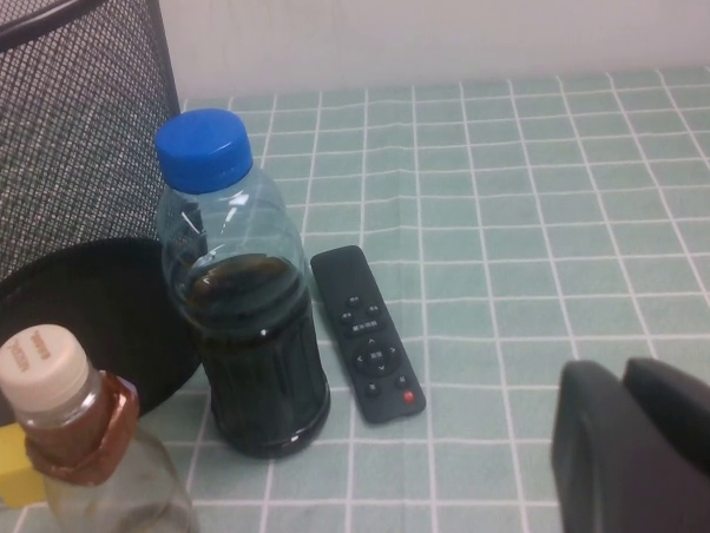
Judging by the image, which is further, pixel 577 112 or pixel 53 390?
pixel 577 112

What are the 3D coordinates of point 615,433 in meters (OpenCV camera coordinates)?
(0.033, 0.021, 0.091)

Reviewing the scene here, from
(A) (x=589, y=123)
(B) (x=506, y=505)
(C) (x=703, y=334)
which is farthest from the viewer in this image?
(A) (x=589, y=123)

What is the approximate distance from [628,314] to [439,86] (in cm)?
35.3

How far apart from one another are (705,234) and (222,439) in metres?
0.392

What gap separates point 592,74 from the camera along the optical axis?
74.6cm

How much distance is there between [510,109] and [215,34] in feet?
1.016

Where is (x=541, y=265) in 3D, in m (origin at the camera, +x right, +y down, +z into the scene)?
(0.142, 0.000, 0.546)

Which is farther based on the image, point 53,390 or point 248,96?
point 248,96

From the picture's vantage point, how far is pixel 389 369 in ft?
1.535

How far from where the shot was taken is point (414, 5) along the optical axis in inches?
27.89

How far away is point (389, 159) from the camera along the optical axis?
668 mm

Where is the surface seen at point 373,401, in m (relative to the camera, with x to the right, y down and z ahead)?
(0.012, 0.087, 0.455)

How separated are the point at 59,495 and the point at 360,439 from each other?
18.4 cm

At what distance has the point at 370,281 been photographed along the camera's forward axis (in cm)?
52.5

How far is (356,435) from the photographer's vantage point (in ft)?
1.467

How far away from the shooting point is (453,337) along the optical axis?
0.500m

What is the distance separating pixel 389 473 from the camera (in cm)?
42.6

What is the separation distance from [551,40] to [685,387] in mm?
681

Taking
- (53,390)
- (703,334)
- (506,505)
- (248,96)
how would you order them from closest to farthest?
(53,390)
(506,505)
(703,334)
(248,96)

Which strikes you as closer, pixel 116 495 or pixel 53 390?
pixel 53 390

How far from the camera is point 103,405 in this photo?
0.308m

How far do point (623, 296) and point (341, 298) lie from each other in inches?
7.93
